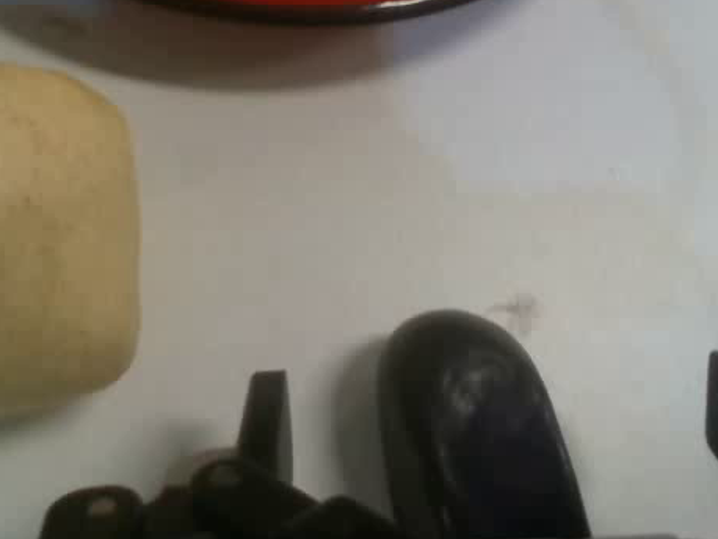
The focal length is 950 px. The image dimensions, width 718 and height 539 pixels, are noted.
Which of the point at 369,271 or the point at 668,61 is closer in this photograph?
the point at 369,271

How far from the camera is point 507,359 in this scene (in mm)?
208

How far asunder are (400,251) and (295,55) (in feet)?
0.200

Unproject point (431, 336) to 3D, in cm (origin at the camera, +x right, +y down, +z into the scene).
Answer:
(1.6, 1.5, 21.1)

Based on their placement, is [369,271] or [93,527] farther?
[369,271]

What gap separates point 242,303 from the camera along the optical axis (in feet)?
0.778

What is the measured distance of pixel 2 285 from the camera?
15.2cm

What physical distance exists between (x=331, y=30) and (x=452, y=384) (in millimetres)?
109

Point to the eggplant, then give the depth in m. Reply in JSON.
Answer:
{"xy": [483, 434], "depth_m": 0.201}

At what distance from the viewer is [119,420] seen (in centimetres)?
22.6

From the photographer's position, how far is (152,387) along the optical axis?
229 mm

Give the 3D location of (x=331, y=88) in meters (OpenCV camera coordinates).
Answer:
(-0.007, -0.049, 0.254)

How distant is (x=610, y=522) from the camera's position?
241mm

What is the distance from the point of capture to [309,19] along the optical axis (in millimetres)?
223

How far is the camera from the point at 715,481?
9.77 inches

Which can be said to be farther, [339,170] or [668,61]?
[668,61]

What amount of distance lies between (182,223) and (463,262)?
7.3 cm

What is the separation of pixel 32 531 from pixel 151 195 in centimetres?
8.5
